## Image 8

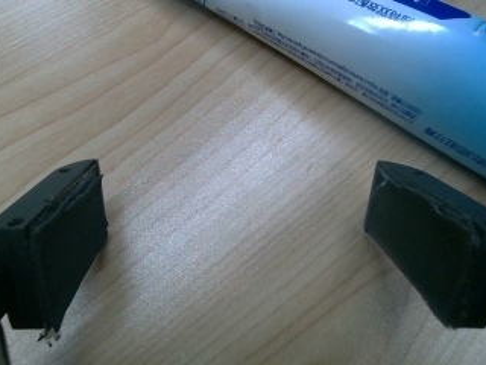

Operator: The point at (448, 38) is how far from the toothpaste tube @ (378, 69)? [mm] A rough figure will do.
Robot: About 19 mm
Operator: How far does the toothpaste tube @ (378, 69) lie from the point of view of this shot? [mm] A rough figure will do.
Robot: About 109 mm
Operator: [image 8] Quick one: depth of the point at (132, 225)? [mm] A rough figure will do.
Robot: About 102 mm
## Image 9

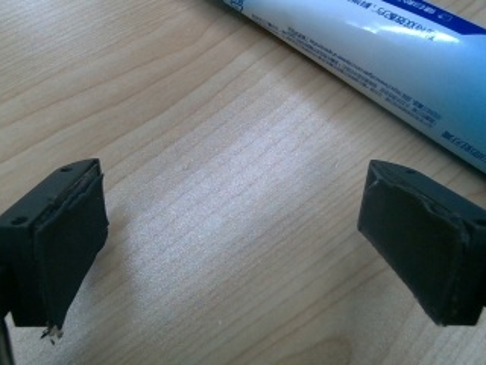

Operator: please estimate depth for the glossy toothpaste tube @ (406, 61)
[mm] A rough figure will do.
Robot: About 120 mm
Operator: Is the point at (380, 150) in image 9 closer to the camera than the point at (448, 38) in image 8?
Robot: No
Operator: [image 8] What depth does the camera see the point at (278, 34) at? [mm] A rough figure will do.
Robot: About 122 mm
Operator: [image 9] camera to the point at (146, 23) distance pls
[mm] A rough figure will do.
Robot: About 147 mm
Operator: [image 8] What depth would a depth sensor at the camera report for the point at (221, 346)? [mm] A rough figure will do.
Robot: About 92 mm
